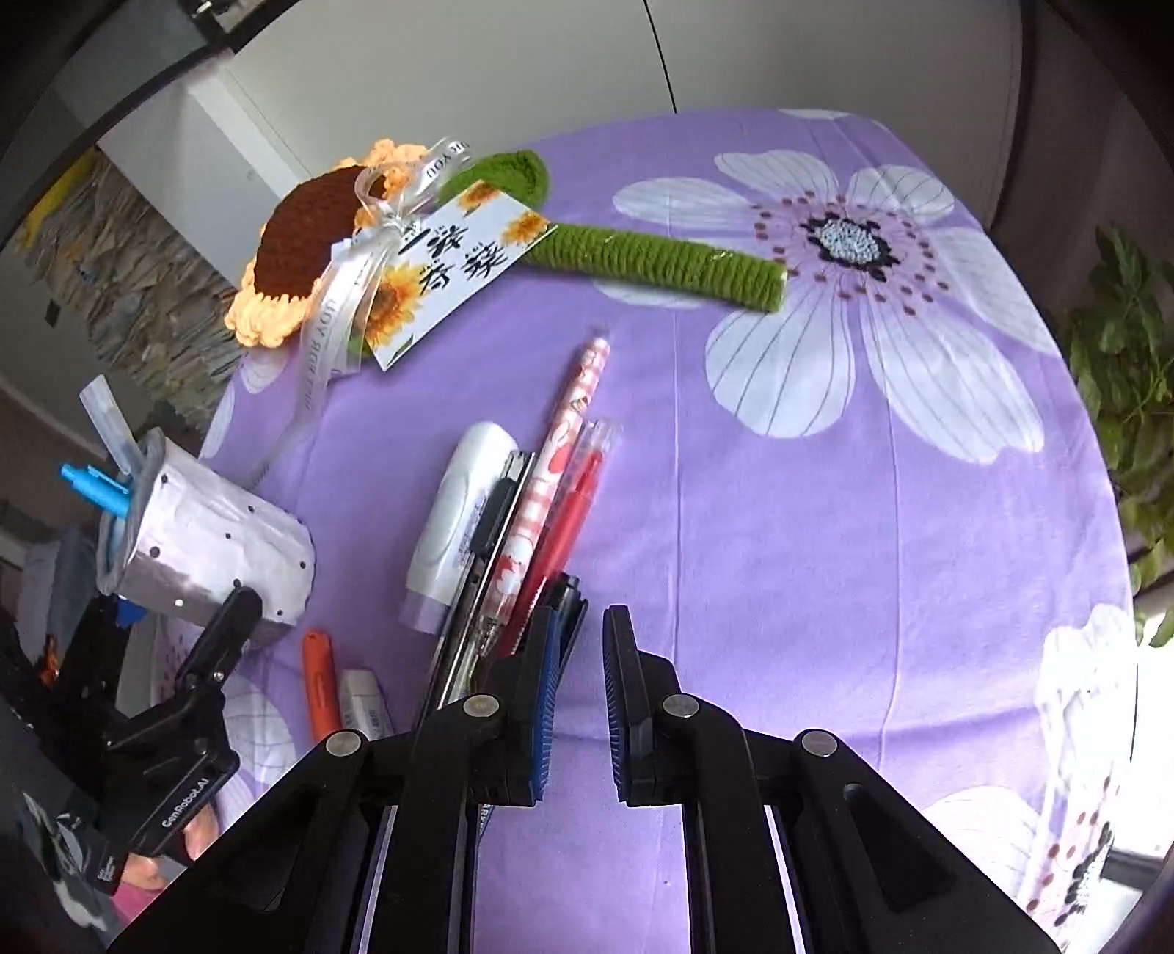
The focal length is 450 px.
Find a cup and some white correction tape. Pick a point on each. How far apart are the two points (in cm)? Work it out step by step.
Cup: pixel (213, 544), depth ≈ 13.5 cm
White correction tape: pixel (456, 514), depth ≈ 15.0 cm
Offset across the image ≈ 10.4 cm
Depth offset = 15.0 − 13.5 = 1.5 cm
Distance = √(offset across the image² + depth offset²) = √(10.4² + 1.5²) = 10.5 cm
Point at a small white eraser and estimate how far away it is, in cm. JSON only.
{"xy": [364, 705], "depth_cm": 14.5}
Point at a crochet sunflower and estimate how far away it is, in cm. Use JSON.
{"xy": [294, 243], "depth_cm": 22.7}
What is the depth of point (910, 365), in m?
0.143
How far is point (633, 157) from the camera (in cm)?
25.1
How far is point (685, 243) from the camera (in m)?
0.170
